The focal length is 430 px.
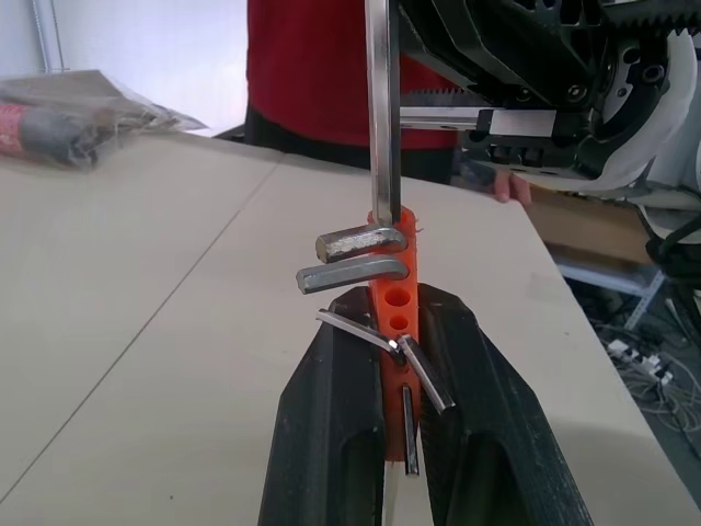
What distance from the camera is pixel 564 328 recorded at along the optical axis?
406mm

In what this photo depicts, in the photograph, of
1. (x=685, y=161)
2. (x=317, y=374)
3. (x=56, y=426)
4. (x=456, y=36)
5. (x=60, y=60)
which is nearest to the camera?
(x=317, y=374)

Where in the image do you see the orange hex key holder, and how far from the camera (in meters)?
(395, 288), 0.078 meters

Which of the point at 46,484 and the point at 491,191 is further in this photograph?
the point at 491,191

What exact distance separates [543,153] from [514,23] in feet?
0.124

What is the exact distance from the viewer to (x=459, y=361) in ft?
0.224

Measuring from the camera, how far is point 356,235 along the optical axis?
0.075m

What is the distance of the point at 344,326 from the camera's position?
75 millimetres

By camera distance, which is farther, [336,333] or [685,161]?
[685,161]

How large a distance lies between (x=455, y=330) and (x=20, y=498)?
0.244 m

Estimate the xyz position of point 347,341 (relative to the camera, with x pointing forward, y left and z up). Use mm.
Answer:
(74, 1, -13)

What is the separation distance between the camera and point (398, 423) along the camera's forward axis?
0.072 m

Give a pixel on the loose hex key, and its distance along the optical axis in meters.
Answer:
(379,111), 0.075 meters

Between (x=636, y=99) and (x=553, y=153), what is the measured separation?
0.025m

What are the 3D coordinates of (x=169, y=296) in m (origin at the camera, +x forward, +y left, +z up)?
(0.351, 0.147, -0.027)

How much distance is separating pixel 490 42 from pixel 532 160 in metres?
0.039

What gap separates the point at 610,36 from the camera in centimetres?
10.5

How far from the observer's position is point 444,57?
0.109 meters

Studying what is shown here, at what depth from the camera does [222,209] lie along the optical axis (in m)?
0.491
